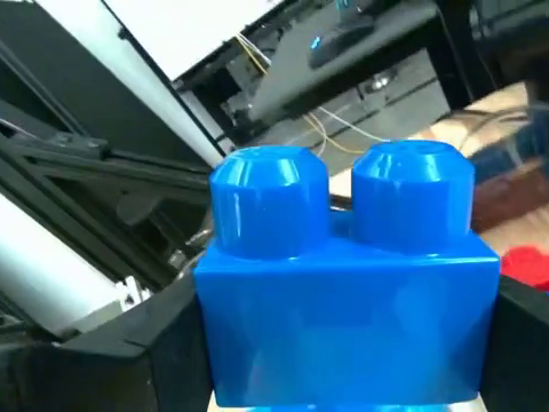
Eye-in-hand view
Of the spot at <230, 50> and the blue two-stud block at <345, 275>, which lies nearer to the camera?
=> The blue two-stud block at <345, 275>.
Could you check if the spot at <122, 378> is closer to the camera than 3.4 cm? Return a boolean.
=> False
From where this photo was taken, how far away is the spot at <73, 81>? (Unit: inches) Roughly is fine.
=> 92 in.
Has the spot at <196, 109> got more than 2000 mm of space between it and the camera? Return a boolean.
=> True
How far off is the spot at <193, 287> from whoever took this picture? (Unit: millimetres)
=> 83 mm.
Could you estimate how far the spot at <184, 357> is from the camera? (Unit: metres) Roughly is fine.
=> 0.07 m.
